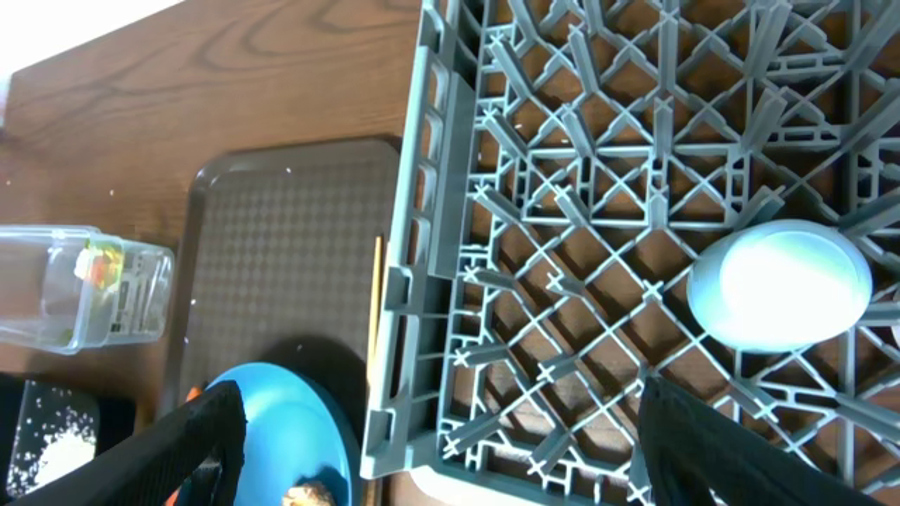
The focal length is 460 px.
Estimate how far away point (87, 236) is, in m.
0.49
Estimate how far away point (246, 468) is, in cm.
8.4
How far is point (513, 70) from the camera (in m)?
0.34
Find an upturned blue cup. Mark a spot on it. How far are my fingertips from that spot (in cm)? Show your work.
Where the fingertips would meet: at (444, 418), depth ≈ 9.5 cm
Upturned blue cup: at (778, 286), depth ≈ 20.7 cm
Forward = object depth - fingertip depth = 20.7 - 9.5 = 11.2 cm
Right of the fingertips ≈ 15.3 cm
Down from the fingertips ≈ -1.8 cm
Total distance = √(forward² + right² + down²) = √(11.2² + 15.3² + (-1.8)²) = 19.0 cm
